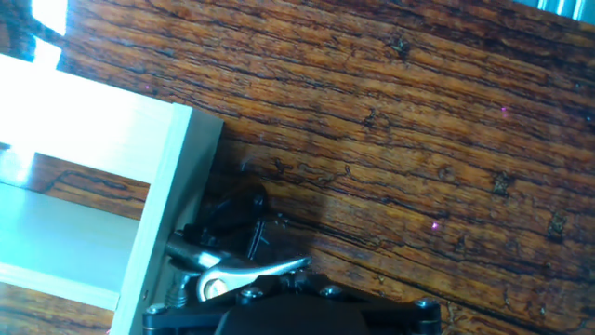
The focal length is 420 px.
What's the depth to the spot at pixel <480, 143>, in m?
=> 0.441 m
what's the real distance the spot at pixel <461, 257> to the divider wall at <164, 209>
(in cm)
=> 32.4 cm
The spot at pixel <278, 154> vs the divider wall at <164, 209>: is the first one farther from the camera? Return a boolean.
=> true
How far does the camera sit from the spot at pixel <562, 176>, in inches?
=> 17.7 in
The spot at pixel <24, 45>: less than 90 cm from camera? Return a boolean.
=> true
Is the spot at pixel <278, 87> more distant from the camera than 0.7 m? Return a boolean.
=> false
